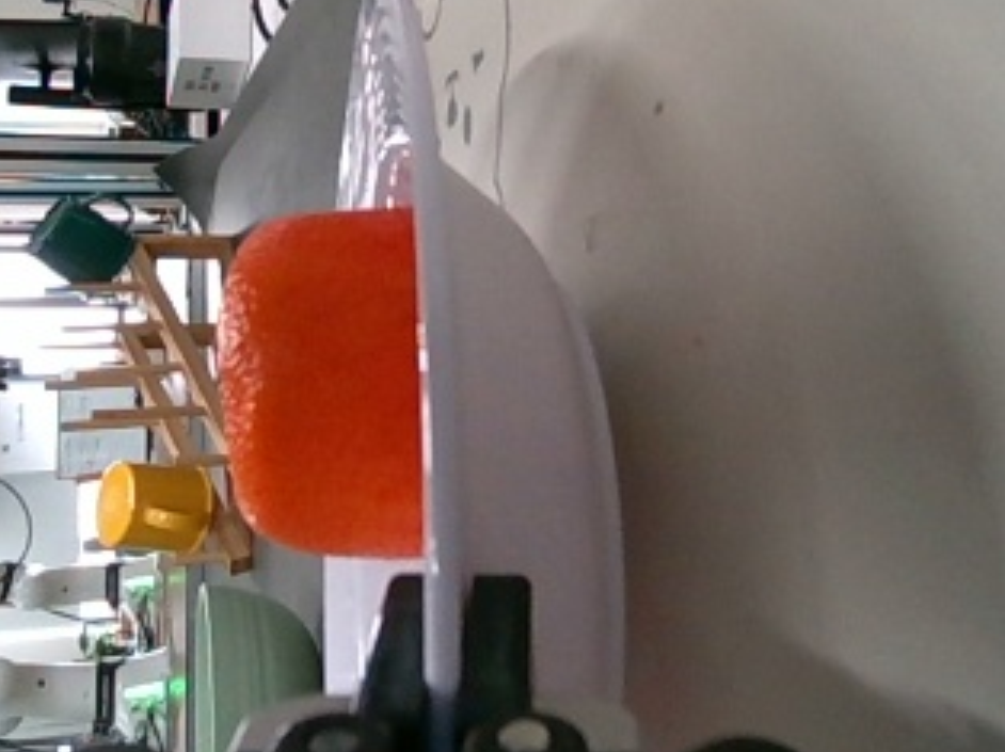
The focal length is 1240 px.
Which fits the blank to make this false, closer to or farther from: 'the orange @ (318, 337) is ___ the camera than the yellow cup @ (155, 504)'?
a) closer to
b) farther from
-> b) farther from
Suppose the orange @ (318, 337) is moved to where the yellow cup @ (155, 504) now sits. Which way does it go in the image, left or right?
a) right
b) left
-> b) left
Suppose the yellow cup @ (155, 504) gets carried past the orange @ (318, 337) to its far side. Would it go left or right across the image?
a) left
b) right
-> b) right
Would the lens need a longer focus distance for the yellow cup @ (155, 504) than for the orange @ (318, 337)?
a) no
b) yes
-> b) yes
